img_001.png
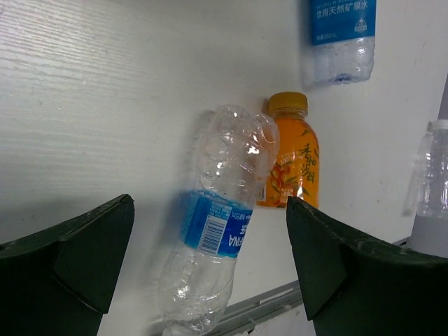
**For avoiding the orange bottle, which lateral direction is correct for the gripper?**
left

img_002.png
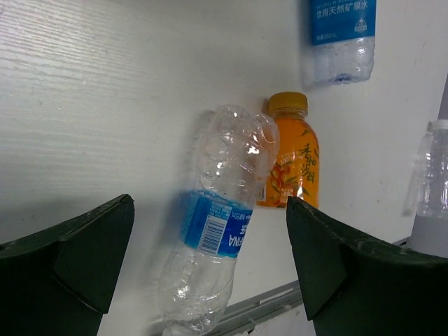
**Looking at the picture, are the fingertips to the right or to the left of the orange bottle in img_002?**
left

